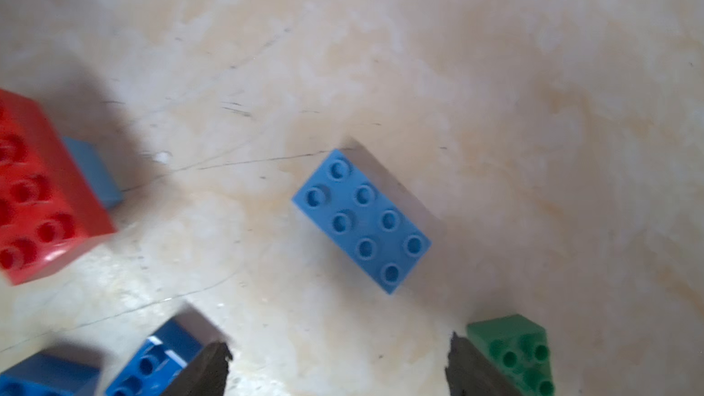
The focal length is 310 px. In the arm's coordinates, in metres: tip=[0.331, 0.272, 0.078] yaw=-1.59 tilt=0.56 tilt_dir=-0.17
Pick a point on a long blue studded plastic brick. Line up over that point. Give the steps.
Long blue studded plastic brick: pixel (338, 197)
Spot straight below the gripper: (323, 308)
Error right in the picture ≈ 0.005 m
Error up in the picture ≈ 0.053 m
Picture right, in the arm's axes = (cos(yaw), sin(yaw)) = (cos(-1.59), sin(-1.59)) = (-0.019, -1.000)
Picture up, in the arm's axes = (-sin(yaw), cos(yaw)) = (1.000, -0.019)
Move = error right * picture right + error up * picture up = 0.005 * (-0.019, -1.000) + 0.053 * (1.000, -0.019) = (0.053, -0.006) m
Goal = tip + move = (0.331, 0.272) + (0.053, -0.006) = (0.384, 0.266) m
Distance to move = sqrt(0.053^2 + (-0.006)^2) = 0.053 m
Lined up to begin with (within 0.02 m)? 0.053 >= 0.02, so no
